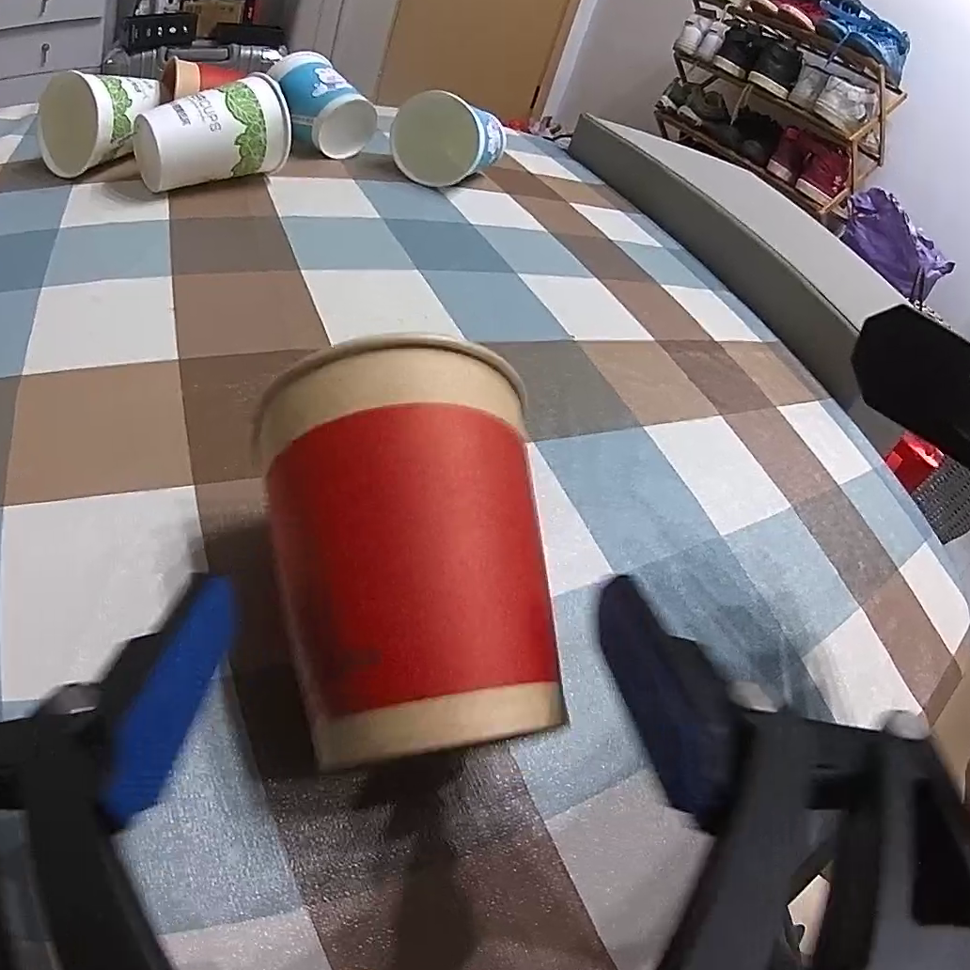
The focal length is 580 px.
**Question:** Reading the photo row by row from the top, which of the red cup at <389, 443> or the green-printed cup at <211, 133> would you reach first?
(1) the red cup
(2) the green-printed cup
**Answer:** (2) the green-printed cup

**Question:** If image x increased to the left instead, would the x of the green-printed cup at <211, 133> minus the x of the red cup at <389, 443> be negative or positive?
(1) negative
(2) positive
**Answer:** (2) positive

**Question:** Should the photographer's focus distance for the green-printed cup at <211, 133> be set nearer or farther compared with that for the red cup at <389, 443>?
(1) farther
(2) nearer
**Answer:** (1) farther

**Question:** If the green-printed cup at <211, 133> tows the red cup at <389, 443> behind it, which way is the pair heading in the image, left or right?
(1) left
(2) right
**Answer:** (1) left

